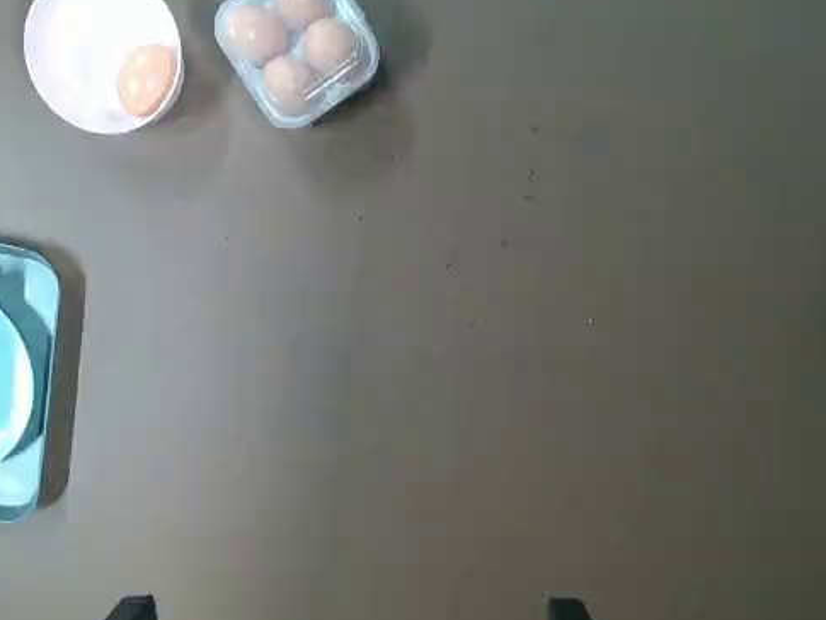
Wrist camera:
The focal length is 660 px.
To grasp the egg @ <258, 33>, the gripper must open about 0.039 m.
